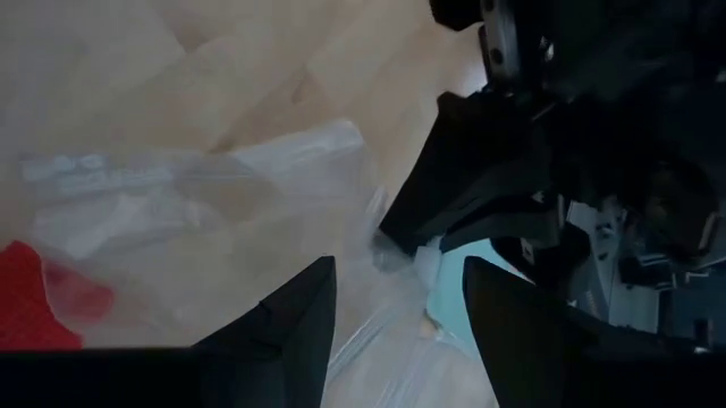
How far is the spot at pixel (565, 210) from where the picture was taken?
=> Approx. 166 millimetres.
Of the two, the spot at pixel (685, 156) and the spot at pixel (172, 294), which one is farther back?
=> The spot at pixel (172, 294).
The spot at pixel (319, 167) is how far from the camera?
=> Approx. 259 millimetres.
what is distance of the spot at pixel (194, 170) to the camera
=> Approx. 195 millimetres.
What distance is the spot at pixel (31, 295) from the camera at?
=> Approx. 145 millimetres.
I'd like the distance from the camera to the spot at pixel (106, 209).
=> Approx. 165 millimetres.
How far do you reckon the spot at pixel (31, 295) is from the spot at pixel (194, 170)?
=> Approx. 85 millimetres.
